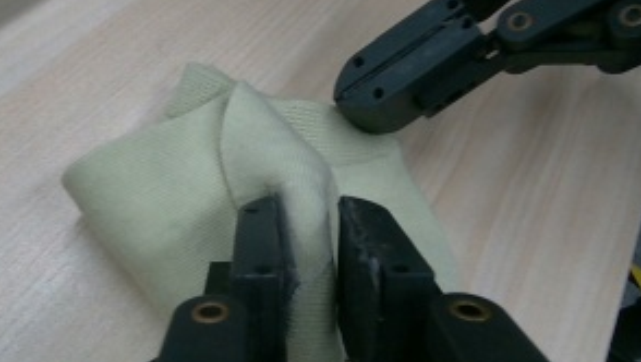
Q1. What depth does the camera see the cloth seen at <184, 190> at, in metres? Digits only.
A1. 0.104

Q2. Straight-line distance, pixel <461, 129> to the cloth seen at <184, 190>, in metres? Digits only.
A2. 0.115

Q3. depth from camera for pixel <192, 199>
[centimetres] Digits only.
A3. 10.5

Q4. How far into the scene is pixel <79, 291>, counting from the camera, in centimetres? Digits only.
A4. 10.9

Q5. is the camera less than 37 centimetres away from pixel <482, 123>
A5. Yes

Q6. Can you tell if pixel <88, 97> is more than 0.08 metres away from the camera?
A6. Yes

